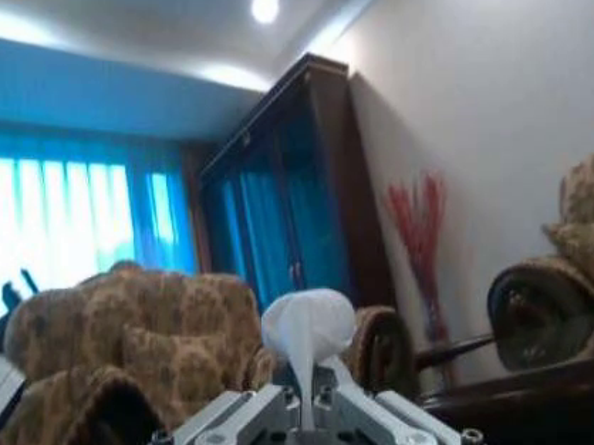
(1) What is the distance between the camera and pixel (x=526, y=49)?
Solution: It's about 247.7 cm away.
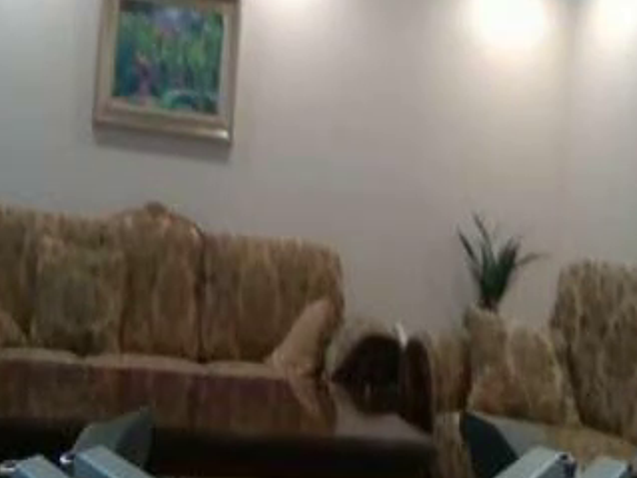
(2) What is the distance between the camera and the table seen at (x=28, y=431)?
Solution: It's about 150.7 cm away.
